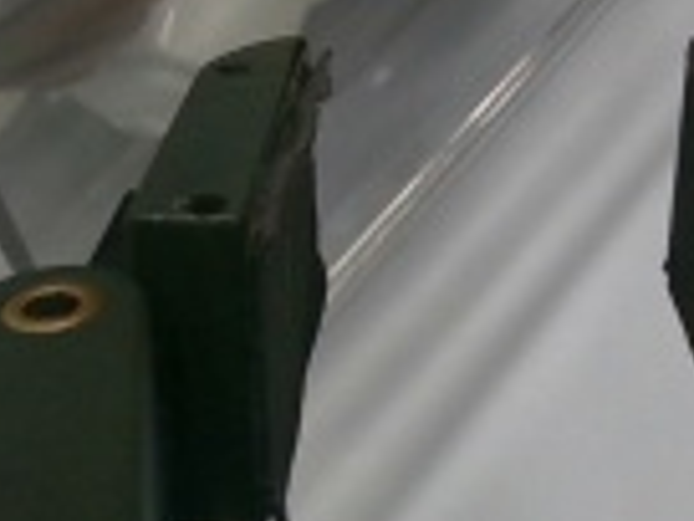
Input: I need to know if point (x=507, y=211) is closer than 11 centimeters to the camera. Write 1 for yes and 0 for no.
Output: 0
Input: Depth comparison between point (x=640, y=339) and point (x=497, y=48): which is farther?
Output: point (x=497, y=48)
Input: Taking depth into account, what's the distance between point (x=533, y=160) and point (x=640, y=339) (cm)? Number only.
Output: 4.0
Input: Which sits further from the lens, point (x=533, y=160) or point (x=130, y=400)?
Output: point (x=533, y=160)
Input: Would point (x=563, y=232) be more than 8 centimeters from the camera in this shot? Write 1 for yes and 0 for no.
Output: 1
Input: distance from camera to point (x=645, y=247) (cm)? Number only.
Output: 19.9
